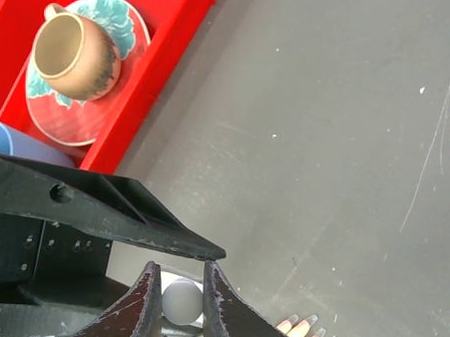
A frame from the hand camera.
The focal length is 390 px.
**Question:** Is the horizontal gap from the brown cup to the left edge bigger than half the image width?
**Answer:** No.

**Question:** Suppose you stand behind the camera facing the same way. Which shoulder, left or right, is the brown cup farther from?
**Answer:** Right.

